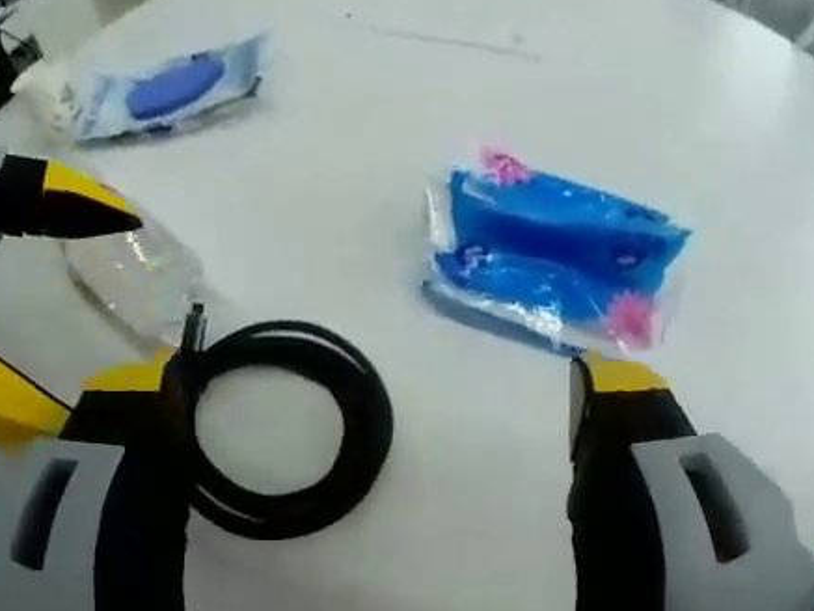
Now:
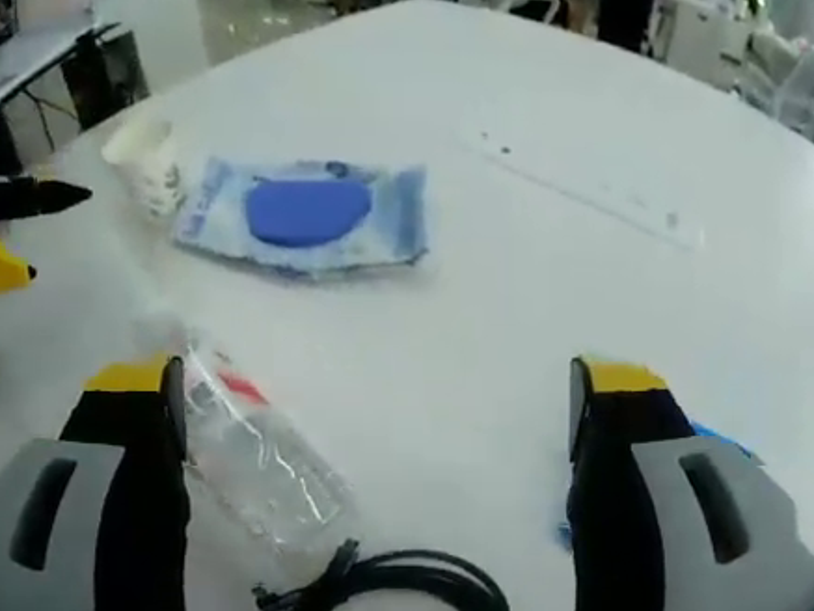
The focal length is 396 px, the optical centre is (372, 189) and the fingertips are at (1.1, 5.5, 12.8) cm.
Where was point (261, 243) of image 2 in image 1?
[138, 120]
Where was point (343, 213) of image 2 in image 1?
[200, 79]
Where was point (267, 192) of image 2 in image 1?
[142, 86]
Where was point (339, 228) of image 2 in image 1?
[197, 90]
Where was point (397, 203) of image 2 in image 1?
[243, 59]
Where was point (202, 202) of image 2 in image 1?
[93, 109]
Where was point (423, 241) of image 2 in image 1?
[257, 72]
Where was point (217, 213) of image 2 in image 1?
[104, 113]
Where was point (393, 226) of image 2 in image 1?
[238, 74]
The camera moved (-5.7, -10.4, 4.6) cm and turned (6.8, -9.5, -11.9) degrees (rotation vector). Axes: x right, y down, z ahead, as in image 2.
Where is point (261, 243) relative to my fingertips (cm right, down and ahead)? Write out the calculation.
Same point in image 1: (138, 120)
Lens distortion: too large to triangulate
Depth ≈ 30.6 cm
Right of the camera ≈ -8.9 cm
Down from the camera ≈ 4.3 cm
From the fingertips = (right, down, depth) - fingertips = (-8.9, 4.3, 30.6) - (1.1, 5.5, 12.8) = (-10.0, -1.2, 17.8) cm
Between the fingers? no
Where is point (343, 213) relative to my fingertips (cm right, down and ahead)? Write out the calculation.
Same point in image 1: (200, 79)
Lens distortion: too large to triangulate
Depth ≈ 31.8 cm
Right of the camera = (x - centre x) * depth / focal length = (343 - 372) * 31.8 / 396 = -2.3 cm
Down from the camera = (y - centre y) * depth / focal length = (213 - 189) * 31.8 / 396 = 1.9 cm
From the fingertips = (right, down, depth) - fingertips = (-2.3, 1.9, 31.8) - (1.1, 5.5, 12.8) = (-3.4, -3.6, 19.0) cm
Between the fingers? no
